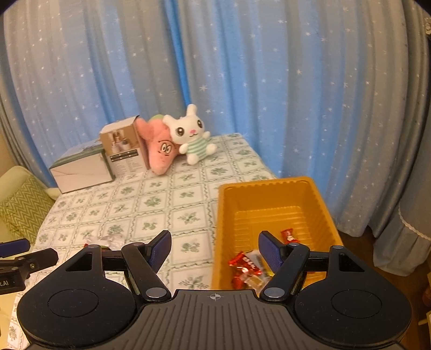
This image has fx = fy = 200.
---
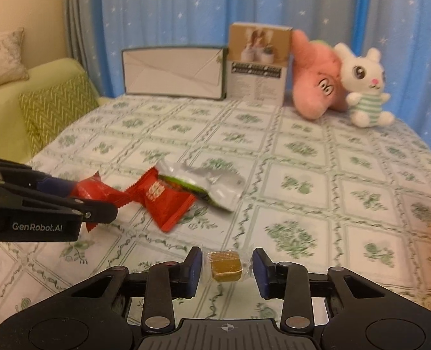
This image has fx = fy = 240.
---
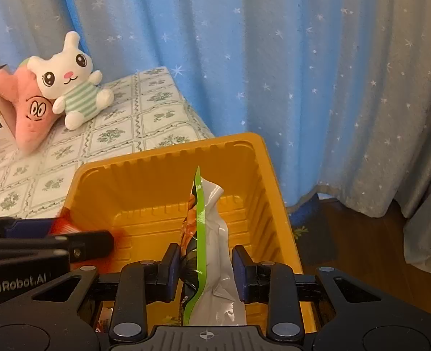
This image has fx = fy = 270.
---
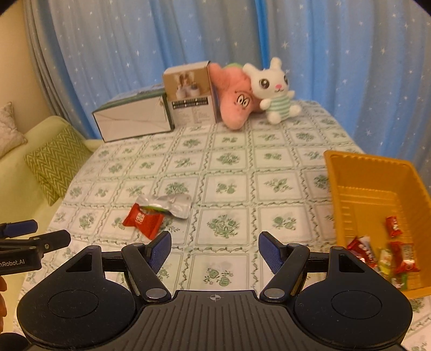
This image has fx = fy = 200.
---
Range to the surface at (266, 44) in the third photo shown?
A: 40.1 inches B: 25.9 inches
B

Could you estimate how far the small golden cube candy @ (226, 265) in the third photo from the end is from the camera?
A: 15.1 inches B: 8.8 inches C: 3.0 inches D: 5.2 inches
D

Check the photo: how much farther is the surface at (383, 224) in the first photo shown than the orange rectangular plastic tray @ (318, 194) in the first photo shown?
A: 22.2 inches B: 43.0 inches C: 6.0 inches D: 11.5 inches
A

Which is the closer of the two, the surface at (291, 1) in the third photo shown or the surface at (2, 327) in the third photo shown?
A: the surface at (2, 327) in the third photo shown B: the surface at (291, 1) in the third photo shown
A

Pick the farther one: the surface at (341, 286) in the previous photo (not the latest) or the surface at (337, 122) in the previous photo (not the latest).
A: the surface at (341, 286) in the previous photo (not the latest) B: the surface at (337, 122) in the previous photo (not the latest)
B

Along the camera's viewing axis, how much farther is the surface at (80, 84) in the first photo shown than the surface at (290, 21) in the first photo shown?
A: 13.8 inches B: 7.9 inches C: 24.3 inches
B

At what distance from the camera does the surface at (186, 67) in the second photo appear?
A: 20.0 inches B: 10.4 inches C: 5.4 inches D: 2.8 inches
A

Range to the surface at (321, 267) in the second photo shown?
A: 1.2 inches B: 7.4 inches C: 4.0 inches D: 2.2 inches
B

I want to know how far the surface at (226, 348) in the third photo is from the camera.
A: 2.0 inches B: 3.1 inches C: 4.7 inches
A

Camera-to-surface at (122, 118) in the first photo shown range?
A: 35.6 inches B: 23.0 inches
A

